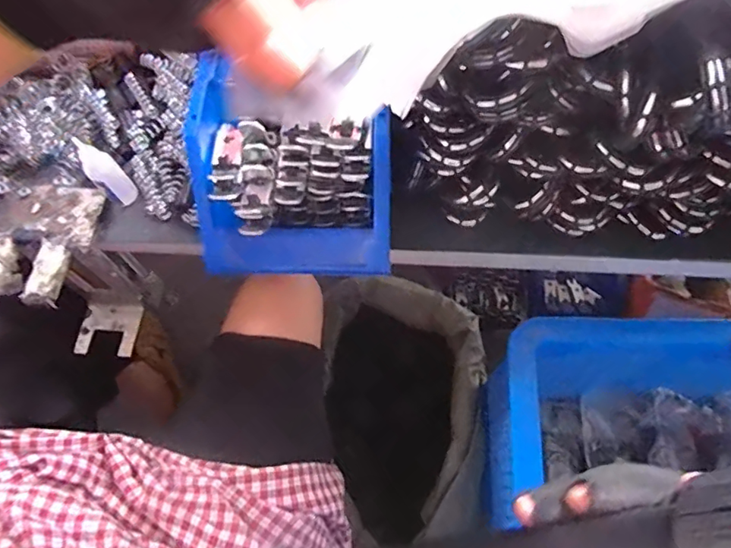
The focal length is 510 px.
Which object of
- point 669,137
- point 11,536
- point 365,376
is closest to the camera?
point 669,137

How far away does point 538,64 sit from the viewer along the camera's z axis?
0.319 m

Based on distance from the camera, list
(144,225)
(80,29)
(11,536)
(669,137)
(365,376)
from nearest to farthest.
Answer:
(80,29) < (669,137) < (11,536) < (144,225) < (365,376)

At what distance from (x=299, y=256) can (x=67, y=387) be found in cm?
34.6

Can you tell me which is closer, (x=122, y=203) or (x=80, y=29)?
(x=80, y=29)

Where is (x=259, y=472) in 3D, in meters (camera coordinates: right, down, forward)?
(-0.097, 0.182, 0.474)

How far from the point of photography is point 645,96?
0.300m

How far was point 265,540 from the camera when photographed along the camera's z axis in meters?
0.456

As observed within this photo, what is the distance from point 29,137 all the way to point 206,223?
0.737 feet

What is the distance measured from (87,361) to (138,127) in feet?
0.902

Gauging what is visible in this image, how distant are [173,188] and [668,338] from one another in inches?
18.70

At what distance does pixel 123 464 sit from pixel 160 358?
0.505 meters

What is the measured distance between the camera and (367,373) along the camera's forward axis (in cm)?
88.1

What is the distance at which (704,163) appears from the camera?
345 mm

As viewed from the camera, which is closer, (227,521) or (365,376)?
(227,521)

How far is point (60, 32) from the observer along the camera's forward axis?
19.4cm

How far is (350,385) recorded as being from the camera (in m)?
0.880

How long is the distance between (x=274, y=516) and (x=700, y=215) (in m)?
0.441

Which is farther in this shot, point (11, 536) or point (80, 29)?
point (11, 536)

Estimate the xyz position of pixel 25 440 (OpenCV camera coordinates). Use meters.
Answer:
(-0.315, 0.155, 0.483)

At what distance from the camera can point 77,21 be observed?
0.189 meters

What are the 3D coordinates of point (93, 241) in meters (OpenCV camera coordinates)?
(-0.251, -0.030, 0.479)

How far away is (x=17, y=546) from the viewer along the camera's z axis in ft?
1.288
